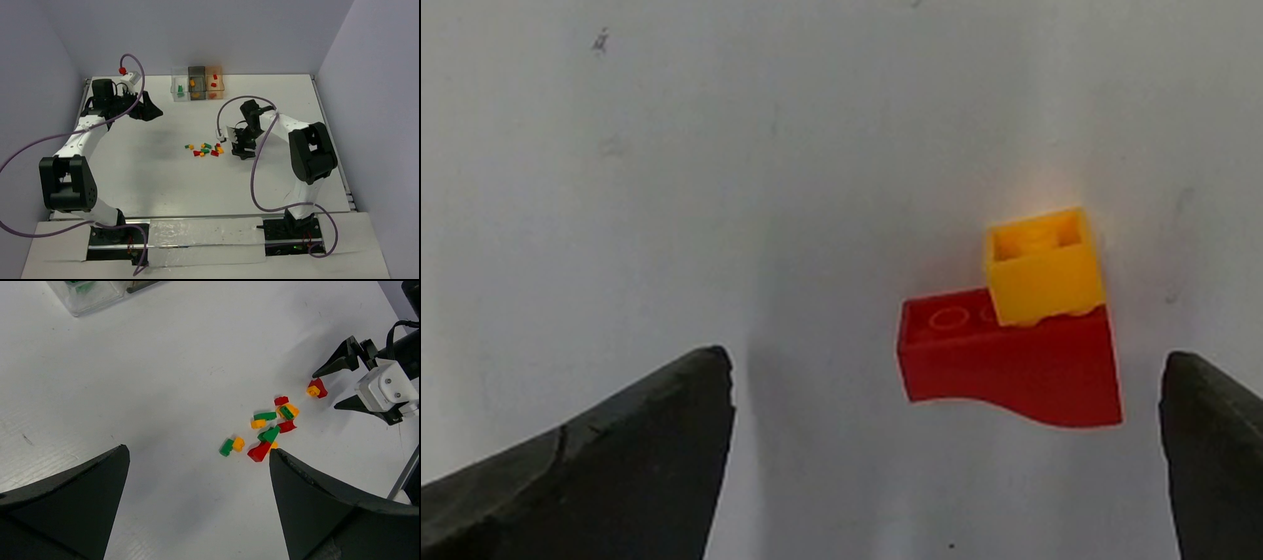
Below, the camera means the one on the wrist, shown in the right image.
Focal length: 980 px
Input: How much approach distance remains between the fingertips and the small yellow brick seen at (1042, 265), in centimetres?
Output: 0.7 centimetres.
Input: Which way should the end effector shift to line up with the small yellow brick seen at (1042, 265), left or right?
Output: Looks like right.
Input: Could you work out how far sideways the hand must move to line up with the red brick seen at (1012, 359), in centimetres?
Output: 1.1 centimetres right to line up with the red brick seen at (1012, 359).
